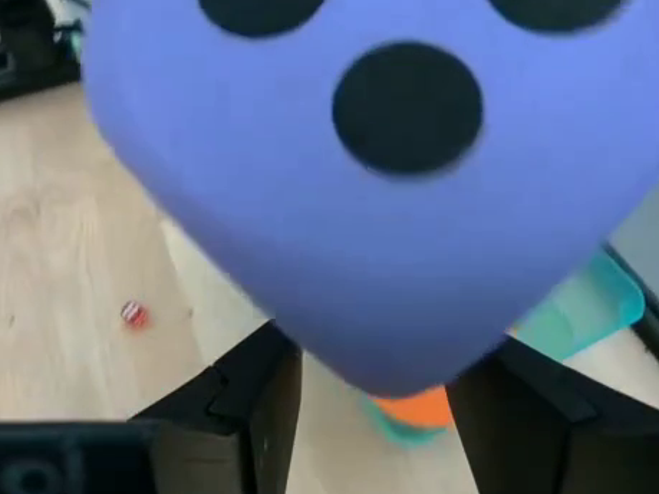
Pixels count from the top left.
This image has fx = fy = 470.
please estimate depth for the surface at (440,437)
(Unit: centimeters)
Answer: Approx. 32.0 cm
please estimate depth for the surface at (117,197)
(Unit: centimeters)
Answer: Approx. 43.8 cm
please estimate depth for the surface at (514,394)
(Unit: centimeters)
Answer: Approx. 7.1 cm
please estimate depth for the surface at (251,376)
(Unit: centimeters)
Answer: Approx. 7.1 cm
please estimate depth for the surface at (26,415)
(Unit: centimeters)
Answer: Approx. 32.9 cm
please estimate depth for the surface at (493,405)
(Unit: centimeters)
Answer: Approx. 7.8 cm
